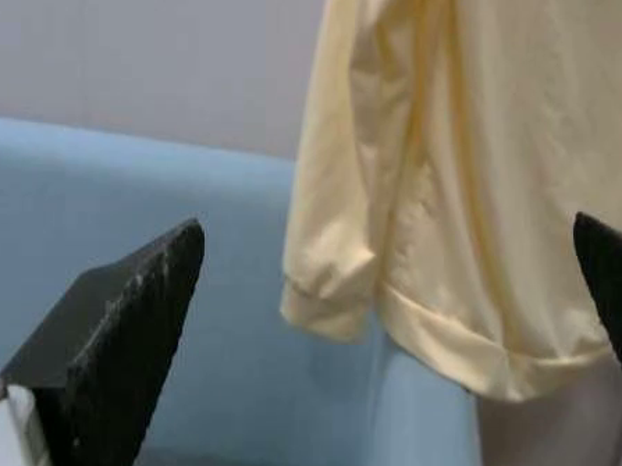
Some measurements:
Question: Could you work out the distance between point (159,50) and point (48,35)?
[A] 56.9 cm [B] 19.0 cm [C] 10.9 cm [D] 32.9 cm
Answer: [B]

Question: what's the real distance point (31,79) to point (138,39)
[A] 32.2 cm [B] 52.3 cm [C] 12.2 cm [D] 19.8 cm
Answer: [D]

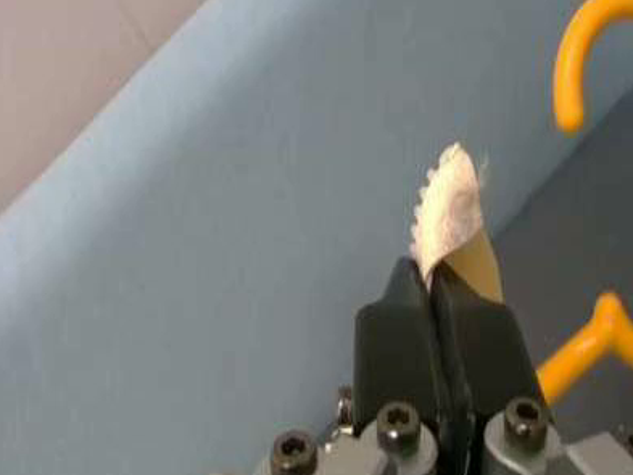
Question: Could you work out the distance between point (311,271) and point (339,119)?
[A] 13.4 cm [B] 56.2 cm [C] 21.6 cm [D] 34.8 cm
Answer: [A]

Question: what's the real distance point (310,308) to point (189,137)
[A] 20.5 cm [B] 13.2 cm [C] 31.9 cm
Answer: [A]

